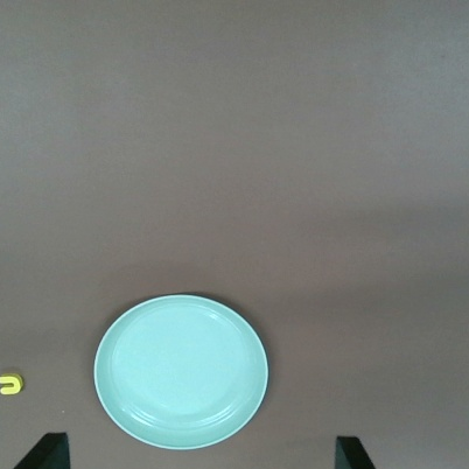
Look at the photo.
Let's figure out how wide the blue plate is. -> 20 cm wide.
